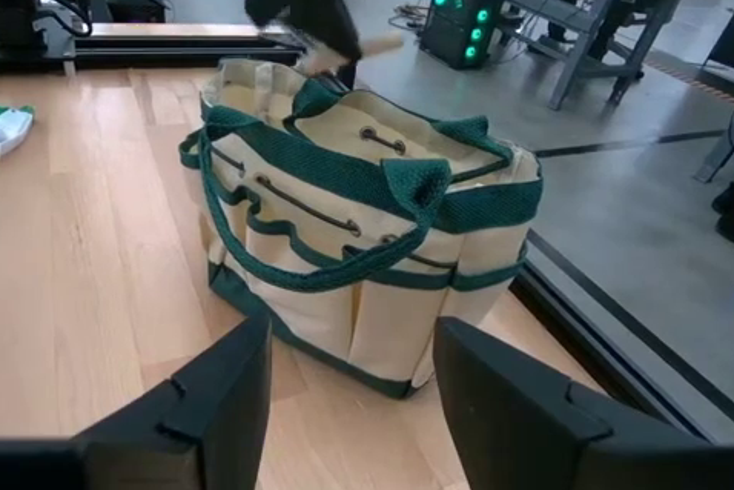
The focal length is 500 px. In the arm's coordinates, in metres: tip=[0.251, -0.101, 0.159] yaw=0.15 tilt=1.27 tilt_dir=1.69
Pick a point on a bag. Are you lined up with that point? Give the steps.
Bag: at (367, 201)
Going straight down, the gripper lands: below the picture
Gap right in the picture ≈ 0.019 m
Gap up in the picture ≈ 0.123 m
Picture right, in the arm's axes = (cos(yaw), sin(yaw)) = (cos(0.15), sin(0.15)) = (0.989, 0.149)
Picture up, in the arm's axes = (-sin(yaw), cos(yaw)) = (-0.149, 0.989)
Move = gap right × picture right + gap up × picture up = 0.019 × (0.989, 0.149) + 0.123 × (-0.149, 0.989) = (0.000, 0.124) m
Target = tip + move = (0.251, -0.101) + (0.000, 0.124) = (0.251, 0.023) m
Length of the move = √(0.000² + 0.124²) = 0.124 m
Lined up (within 0.02 m)? 0.124 ≥ 0.02, so no
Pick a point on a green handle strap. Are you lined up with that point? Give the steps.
Green handle strap: at (418, 178)
Going straight down, the gripper lands: below the picture
Gap right in the picture ≈ 0.035 m
Gap up in the picture ≈ 0.110 m
Picture right, in the arm's axes = (cos(yaw), sin(yaw)) = (cos(0.15), sin(0.15)) = (0.989, 0.149)
Picture up, in the arm's axes = (-sin(yaw), cos(yaw)) = (-0.149, 0.989)
Move = gap right × picture right + gap up × picture up = 0.035 × (0.989, 0.149) + 0.110 × (-0.149, 0.989) = (0.018, 0.114) m
Target = tip + move = (0.251, -0.101) + (0.018, 0.114) = (0.269, 0.013) m
Length of the move = √(0.018² + 0.114²) = 0.115 m
Lined up (within 0.02 m)? 0.115 ≥ 0.02, so no
